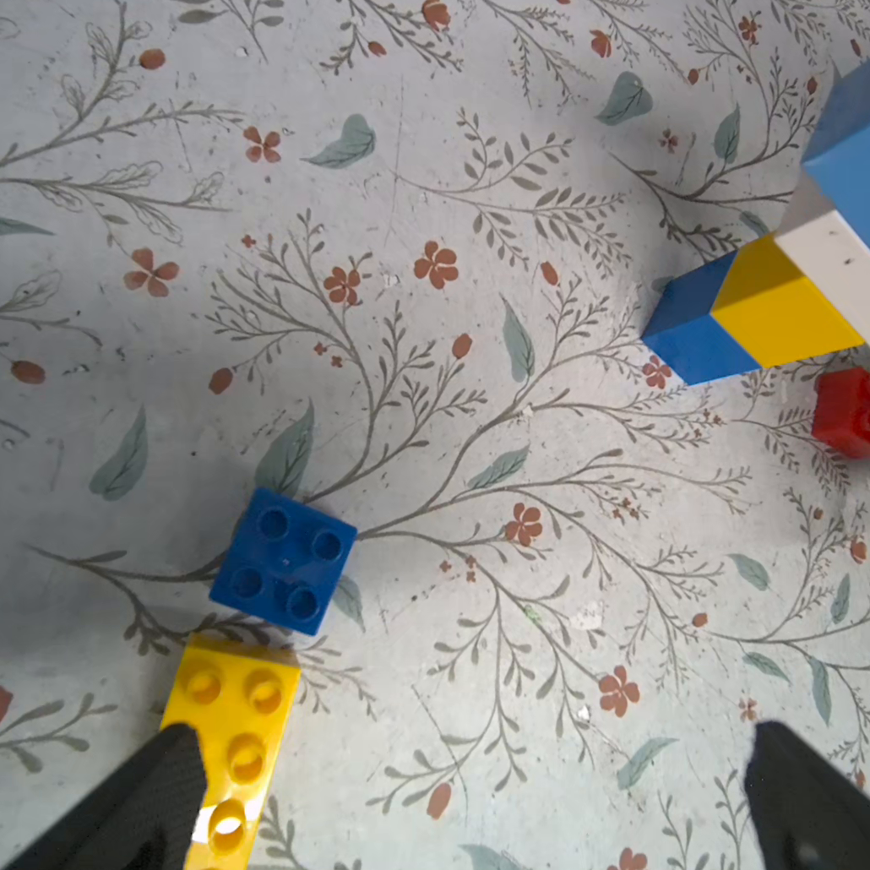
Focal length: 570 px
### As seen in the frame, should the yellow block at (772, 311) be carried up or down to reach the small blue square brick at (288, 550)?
Down.

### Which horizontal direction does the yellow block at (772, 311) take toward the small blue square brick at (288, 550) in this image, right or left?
Left.

